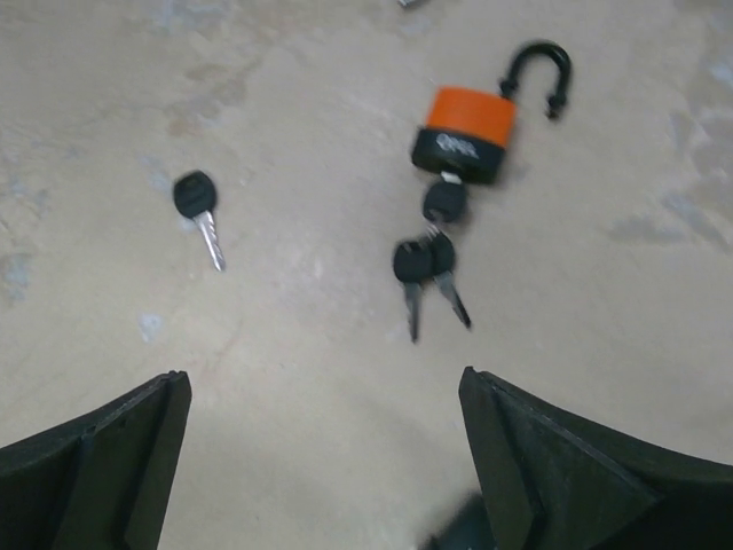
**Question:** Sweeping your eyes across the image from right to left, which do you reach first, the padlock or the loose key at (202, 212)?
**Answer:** the padlock

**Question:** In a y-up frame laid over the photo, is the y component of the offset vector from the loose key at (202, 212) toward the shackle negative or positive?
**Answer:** positive

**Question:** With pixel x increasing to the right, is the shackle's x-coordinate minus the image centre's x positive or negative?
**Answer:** positive

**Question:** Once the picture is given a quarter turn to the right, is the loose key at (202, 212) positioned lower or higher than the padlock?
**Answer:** higher

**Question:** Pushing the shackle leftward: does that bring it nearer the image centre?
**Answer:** yes

